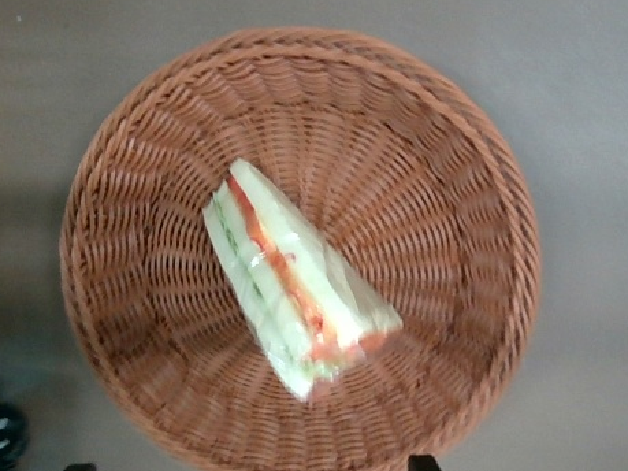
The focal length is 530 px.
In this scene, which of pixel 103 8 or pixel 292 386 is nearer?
pixel 292 386

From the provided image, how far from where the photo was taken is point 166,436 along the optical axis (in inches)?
13.69

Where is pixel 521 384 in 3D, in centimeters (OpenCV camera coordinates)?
(15.5, 11.1, 38.2)

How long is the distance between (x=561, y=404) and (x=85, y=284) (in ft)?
1.14

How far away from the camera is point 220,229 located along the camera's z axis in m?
0.33

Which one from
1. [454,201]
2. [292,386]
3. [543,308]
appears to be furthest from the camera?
[543,308]

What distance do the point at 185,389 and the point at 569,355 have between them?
281 millimetres

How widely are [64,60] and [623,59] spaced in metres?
0.37

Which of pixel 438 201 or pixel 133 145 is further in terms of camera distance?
pixel 438 201

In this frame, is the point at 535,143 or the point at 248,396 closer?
the point at 535,143

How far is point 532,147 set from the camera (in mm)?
357

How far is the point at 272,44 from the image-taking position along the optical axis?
0.30m

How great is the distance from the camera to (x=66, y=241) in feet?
1.07

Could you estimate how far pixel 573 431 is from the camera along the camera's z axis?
15.18 inches

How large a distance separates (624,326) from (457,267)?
13.5 cm

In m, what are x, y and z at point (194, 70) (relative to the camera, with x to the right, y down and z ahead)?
(-0.066, -0.091, 0.306)

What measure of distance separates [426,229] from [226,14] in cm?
19.1

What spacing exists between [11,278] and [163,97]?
0.623 feet

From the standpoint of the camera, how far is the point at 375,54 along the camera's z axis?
30.1 cm

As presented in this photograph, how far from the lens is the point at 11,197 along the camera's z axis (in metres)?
0.38

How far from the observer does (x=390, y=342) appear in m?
0.37

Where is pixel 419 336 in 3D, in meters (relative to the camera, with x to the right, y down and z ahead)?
(0.075, 0.071, 0.369)

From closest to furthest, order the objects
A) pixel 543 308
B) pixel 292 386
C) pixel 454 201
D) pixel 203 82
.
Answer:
pixel 292 386, pixel 203 82, pixel 454 201, pixel 543 308
